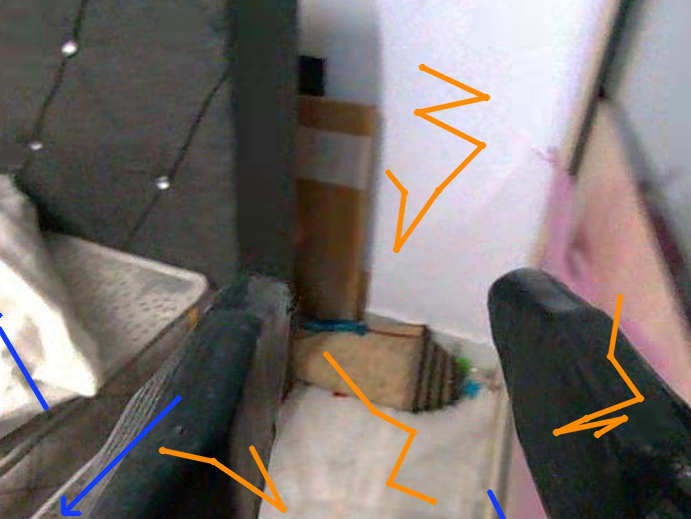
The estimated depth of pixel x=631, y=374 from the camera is 6.5 cm.
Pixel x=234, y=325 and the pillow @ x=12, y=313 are 56.9 cm apart.
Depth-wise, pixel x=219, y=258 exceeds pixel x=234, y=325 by 75.1 cm.
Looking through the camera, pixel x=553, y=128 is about 93.8 cm away.
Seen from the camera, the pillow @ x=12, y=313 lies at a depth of 53.0 cm.
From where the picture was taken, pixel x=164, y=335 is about 71.0 cm away.
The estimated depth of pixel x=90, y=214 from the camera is 89.0 cm.
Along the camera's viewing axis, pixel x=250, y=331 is 7.2 cm out.
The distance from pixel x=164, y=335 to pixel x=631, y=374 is 71.6 cm.
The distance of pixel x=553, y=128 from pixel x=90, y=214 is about 86.7 cm.
